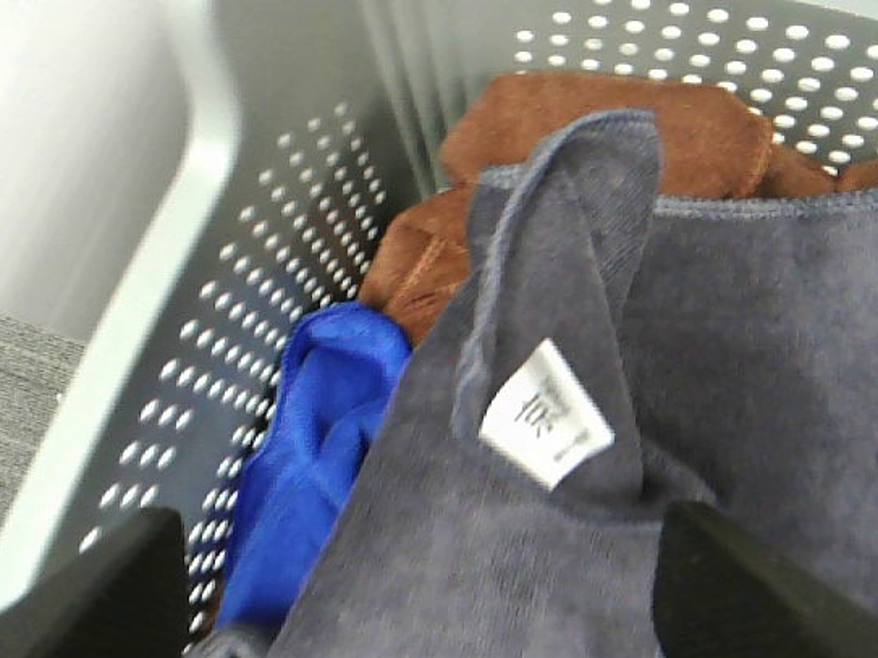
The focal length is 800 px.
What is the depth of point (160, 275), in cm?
17.9
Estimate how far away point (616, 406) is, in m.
0.21
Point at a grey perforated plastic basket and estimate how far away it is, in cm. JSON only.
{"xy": [327, 101], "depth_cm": 21.3}
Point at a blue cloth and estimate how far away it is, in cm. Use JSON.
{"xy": [345, 359], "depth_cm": 26.1}
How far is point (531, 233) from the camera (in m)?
0.20
